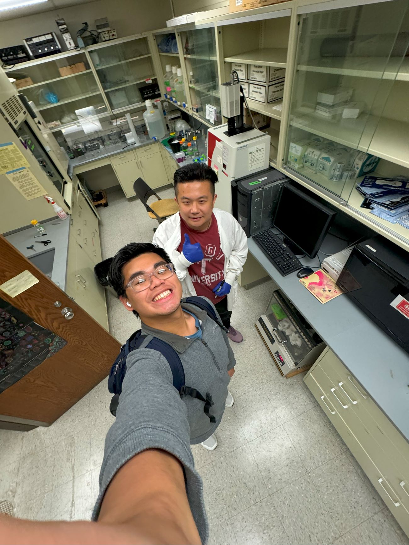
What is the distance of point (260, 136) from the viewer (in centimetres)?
170

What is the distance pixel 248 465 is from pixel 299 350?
0.87m

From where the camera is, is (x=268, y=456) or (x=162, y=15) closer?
(x=268, y=456)

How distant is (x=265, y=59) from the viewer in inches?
61.7

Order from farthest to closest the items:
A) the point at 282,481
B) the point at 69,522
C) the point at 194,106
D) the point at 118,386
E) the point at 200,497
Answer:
the point at 194,106 > the point at 282,481 > the point at 118,386 > the point at 200,497 > the point at 69,522

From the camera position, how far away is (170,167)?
12.5 ft

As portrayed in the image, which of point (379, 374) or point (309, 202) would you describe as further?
point (309, 202)

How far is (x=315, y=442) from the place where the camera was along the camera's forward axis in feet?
5.07

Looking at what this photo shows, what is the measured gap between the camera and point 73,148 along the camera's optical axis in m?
3.70

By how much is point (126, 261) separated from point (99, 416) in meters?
1.63

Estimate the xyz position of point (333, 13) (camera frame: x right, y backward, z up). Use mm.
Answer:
(639, -1088, 1288)

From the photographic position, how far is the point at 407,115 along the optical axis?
48.4 inches

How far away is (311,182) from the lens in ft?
4.92

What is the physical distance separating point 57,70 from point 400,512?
5931 millimetres

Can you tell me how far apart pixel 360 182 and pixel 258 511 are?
215cm

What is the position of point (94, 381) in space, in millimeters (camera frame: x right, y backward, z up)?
(-981, -1956, -977)

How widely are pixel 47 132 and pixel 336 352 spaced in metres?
4.18

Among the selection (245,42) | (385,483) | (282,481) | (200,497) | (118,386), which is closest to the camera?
(200,497)

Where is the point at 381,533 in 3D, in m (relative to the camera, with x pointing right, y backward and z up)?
(1.00, -1.24, -1.48)

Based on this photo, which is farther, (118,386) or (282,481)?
(282,481)

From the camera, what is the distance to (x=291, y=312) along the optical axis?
5.90ft

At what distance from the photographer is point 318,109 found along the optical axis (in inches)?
54.0

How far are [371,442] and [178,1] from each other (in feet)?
16.9
